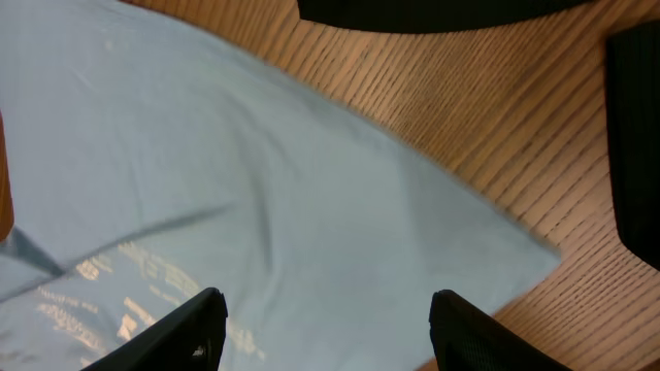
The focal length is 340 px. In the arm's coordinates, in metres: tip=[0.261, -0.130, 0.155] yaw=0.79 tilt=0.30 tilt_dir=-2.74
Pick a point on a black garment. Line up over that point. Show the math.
Black garment: pixel (418, 21)
Spot straight below the gripper: (390, 165)
Gap right in the image ≈ 0.012 m
Gap up in the image ≈ 0.096 m
Image right, in the arm's axes = (cos(yaw), sin(yaw)) = (cos(0.79), sin(0.79)) = (0.704, 0.710)
Image up, in the arm's axes = (-sin(yaw), cos(yaw)) = (-0.710, 0.704)
Move = gap right · image right + gap up · image up = 0.012 · (0.704, 0.710) + 0.096 · (-0.710, 0.704) = (-0.060, 0.076) m
Target = tip + move = (0.261, -0.130) + (-0.060, 0.076) = (0.201, -0.054) m
Distance to move = √((-0.060)² + 0.076²) = 0.097 m
Already lined up (within 0.02 m)? 0.097 ≥ 0.02, so no
